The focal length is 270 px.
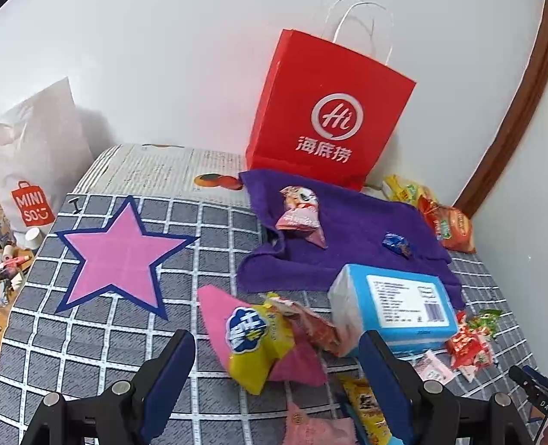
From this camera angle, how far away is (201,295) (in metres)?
0.222

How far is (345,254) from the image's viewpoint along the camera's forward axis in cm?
37.2

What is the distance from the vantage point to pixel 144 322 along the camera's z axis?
0.220 metres

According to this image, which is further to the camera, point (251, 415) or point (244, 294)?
point (244, 294)

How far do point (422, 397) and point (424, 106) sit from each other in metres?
0.650

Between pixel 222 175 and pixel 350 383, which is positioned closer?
pixel 350 383

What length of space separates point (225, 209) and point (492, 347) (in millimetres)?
516

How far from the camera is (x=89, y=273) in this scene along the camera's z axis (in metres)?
0.238

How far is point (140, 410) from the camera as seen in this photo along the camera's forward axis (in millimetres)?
55

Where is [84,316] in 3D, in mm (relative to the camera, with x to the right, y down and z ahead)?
(-187, 83, 200)

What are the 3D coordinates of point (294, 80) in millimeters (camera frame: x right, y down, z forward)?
(29, -214, 357)

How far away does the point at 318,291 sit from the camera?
31.0cm

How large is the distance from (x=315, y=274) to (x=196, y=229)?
0.160 meters

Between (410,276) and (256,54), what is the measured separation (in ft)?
1.458

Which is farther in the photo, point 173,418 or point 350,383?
point 350,383

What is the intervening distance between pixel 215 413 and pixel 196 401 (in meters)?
0.019

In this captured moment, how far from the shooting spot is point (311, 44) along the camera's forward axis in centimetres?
31.9

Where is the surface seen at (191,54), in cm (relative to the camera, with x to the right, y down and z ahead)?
(-14.7, -31.2, 39.8)

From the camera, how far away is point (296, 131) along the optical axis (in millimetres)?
417

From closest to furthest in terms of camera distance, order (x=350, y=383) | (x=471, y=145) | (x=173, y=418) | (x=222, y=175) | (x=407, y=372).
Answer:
(x=407, y=372)
(x=173, y=418)
(x=350, y=383)
(x=222, y=175)
(x=471, y=145)

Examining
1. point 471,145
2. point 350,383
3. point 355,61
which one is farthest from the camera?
point 471,145

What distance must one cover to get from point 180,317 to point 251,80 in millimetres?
423

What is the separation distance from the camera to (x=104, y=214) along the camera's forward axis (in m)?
0.305
